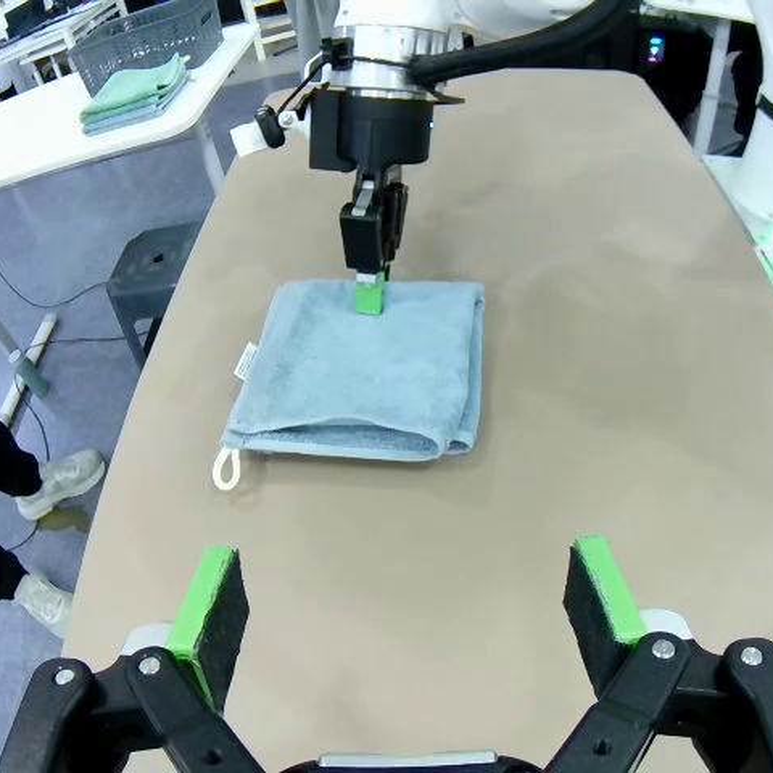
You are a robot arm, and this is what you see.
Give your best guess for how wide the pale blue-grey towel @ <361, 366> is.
18.7 centimetres
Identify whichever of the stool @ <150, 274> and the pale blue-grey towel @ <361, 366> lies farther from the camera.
the stool
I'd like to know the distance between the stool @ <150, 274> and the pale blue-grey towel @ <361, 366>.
111.1 centimetres
